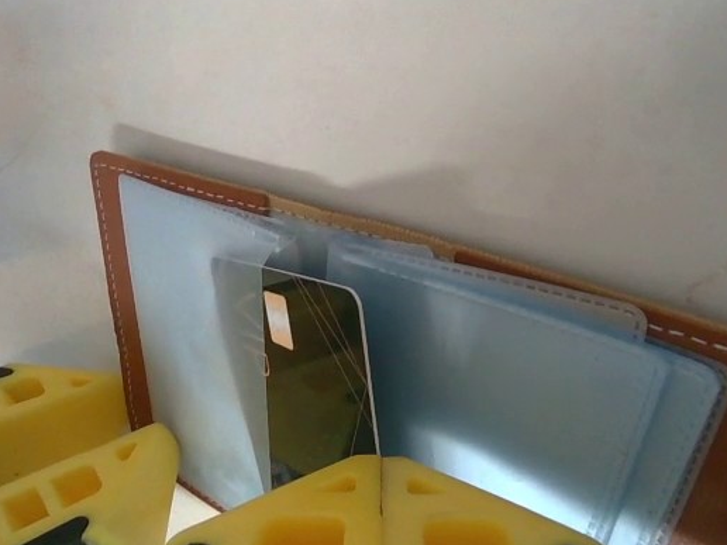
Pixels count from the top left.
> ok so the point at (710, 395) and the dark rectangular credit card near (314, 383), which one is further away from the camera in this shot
The dark rectangular credit card near (314, 383).
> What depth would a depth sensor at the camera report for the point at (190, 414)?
About 15.2 centimetres.
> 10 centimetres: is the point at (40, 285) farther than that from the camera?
Yes.
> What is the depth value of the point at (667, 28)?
About 7.5 centimetres.
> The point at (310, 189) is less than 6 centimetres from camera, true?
No.
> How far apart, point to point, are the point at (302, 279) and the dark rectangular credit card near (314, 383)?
About 2.2 centimetres.
